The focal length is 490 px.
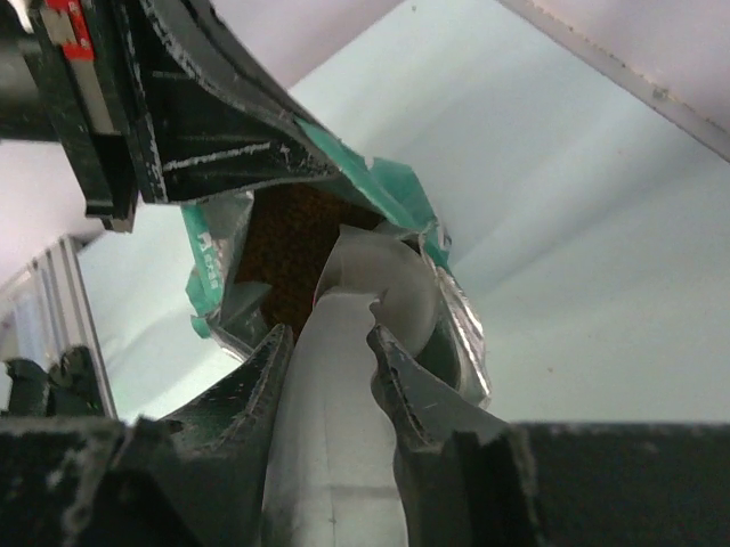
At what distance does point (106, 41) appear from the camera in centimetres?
13.2

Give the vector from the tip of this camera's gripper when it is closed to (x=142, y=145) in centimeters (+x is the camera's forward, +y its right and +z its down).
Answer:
(2.3, -7.0, -6.5)

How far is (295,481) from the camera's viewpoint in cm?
8.2

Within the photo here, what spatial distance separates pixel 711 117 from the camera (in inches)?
19.73

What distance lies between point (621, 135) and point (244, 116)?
0.46m

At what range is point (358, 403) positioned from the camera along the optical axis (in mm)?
102

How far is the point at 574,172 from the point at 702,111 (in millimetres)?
132

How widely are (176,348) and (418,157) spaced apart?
38.2 cm

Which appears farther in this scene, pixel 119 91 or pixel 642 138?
pixel 642 138

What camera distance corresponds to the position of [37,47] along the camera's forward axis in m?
0.13

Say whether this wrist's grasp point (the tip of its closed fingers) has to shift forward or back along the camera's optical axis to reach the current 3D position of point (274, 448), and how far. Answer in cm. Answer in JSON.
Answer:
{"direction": "back", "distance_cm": 5.6}

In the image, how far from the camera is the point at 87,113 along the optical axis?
0.15 meters

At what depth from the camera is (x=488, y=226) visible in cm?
53.1

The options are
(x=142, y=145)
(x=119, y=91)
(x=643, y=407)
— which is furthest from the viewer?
(x=643, y=407)

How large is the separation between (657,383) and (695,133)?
256 millimetres

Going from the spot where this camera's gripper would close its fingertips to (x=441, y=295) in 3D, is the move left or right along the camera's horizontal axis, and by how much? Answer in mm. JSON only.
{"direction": "right", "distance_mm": 39}

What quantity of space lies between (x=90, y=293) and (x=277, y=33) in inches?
18.33

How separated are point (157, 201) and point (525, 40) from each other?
21.90 inches

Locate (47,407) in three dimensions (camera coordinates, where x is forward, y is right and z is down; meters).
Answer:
(0.538, -0.367, 0.155)

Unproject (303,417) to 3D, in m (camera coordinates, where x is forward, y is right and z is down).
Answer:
(0.098, -0.012, 0.029)

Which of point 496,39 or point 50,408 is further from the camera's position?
point 496,39

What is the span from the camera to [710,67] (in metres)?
0.47

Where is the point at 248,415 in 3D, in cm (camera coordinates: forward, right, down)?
(7.9, -1.9, 2.3)

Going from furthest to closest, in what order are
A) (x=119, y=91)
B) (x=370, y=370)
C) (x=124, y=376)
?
(x=124, y=376) > (x=119, y=91) > (x=370, y=370)

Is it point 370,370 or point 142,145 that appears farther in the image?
point 142,145

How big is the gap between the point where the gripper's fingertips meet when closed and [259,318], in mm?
71

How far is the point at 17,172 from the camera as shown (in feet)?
2.11
